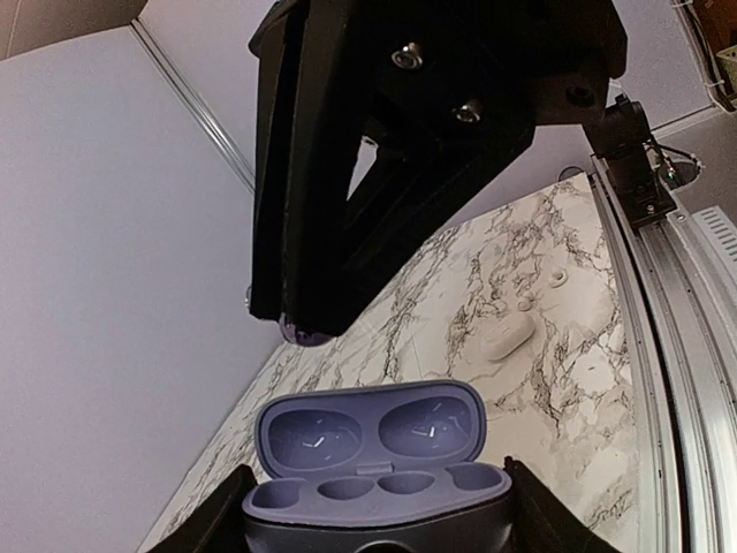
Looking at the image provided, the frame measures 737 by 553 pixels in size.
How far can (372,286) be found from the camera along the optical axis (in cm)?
9.0

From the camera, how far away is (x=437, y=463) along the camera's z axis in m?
0.097

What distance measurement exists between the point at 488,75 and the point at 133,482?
2.450 feet

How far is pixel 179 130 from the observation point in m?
0.828

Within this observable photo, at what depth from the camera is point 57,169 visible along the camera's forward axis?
56.4cm

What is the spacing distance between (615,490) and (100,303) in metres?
0.776

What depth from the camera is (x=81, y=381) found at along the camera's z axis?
51.9cm

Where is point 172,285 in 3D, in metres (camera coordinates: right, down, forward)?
(-0.413, 0.001, 0.718)

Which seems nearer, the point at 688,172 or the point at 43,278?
the point at 688,172

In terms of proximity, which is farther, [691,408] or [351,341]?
[351,341]

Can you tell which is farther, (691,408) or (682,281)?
(682,281)

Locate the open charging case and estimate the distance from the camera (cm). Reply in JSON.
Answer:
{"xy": [369, 444], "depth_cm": 10.0}

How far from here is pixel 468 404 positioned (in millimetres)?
102

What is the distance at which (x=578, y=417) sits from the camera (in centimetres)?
27.8

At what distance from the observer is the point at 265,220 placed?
0.293 feet

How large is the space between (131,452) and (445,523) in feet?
2.288

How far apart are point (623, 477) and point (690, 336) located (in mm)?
136

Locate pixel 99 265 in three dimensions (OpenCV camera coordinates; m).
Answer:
(-0.518, -0.035, 0.604)
